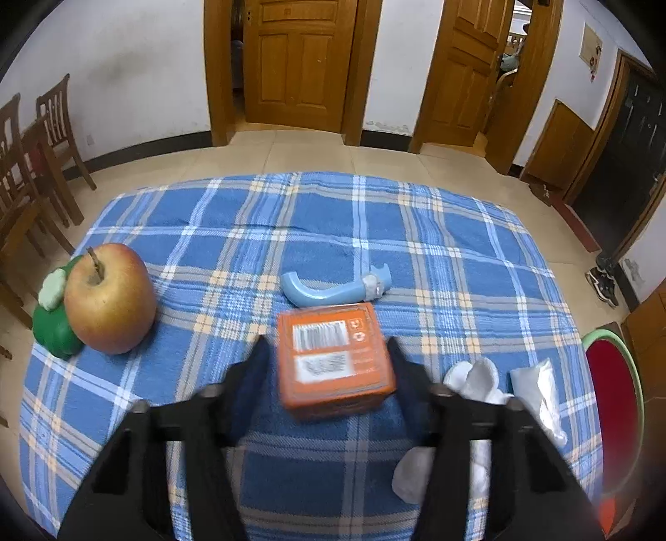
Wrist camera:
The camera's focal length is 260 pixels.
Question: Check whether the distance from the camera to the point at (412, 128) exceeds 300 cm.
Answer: no

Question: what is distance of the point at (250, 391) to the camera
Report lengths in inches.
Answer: 3.3 in

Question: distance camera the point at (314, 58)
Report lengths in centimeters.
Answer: 123.5 cm

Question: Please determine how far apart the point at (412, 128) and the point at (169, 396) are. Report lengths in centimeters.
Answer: 181.5 cm

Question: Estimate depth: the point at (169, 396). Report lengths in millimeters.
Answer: 119 mm

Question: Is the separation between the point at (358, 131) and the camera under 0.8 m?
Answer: no

